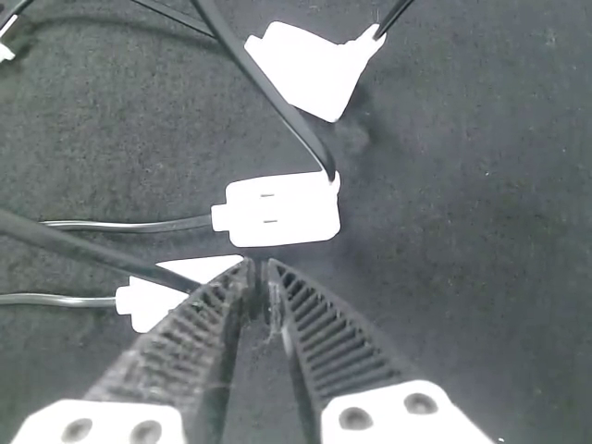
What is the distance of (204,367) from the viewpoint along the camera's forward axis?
90mm

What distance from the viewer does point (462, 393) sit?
0.628ft

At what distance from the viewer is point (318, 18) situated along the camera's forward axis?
214mm

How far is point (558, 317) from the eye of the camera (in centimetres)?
19.8

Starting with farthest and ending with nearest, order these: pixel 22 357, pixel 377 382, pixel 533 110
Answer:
pixel 533 110, pixel 22 357, pixel 377 382

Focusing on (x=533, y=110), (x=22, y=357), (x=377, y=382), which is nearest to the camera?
(x=377, y=382)

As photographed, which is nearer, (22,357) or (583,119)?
(22,357)

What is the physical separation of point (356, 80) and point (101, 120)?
0.400 ft

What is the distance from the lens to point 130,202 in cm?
19.5

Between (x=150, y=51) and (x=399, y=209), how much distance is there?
0.143 metres

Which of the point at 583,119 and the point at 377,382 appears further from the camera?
the point at 583,119

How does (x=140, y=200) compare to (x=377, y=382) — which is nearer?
(x=377, y=382)

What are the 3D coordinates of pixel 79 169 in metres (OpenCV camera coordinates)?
(-0.098, -0.021, 0.196)

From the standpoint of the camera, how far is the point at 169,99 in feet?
0.666

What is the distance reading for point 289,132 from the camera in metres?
0.204

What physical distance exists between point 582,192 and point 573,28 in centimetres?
8.9

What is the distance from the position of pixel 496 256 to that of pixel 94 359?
189mm

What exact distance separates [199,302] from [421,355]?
0.124 metres

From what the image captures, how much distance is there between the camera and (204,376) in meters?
0.088

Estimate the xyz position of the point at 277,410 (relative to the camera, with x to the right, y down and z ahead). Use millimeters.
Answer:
(-6, 86, 186)

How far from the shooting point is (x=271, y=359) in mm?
189

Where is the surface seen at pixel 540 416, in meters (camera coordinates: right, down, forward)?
(0.114, 0.092, 0.192)

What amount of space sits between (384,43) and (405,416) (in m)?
0.186
